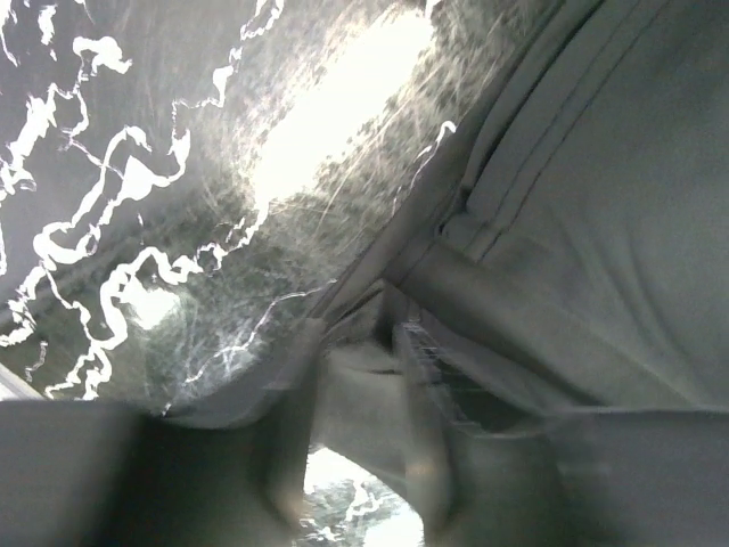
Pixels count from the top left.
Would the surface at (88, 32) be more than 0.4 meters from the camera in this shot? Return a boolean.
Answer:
false
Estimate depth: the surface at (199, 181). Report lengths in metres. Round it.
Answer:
0.18 meters
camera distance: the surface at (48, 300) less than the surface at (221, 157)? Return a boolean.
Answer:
false
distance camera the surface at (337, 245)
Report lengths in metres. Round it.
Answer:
0.18 meters
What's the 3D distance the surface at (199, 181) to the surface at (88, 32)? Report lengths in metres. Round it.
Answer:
0.07 meters
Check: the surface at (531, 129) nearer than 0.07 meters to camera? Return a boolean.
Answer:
false
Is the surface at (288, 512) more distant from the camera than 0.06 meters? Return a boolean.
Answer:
true
